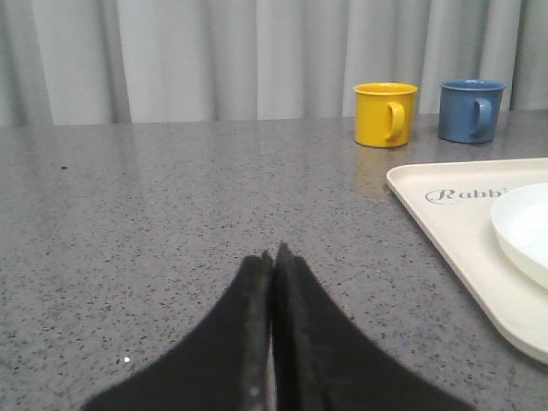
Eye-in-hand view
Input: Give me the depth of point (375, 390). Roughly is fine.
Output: Roughly 6 cm
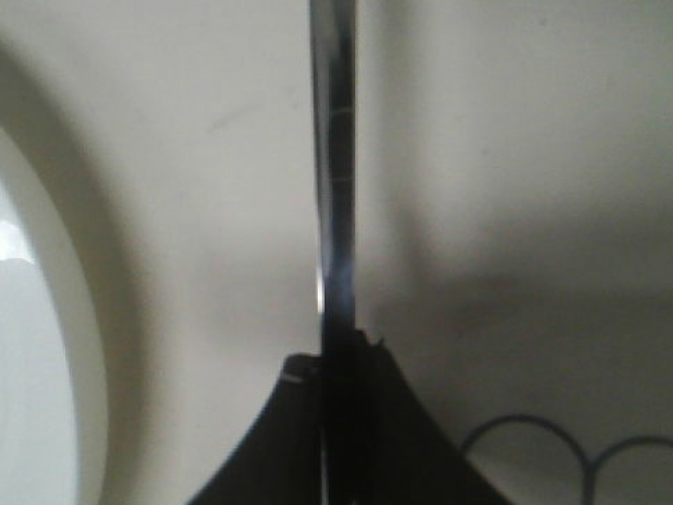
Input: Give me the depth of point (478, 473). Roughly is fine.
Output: Roughly 8 cm
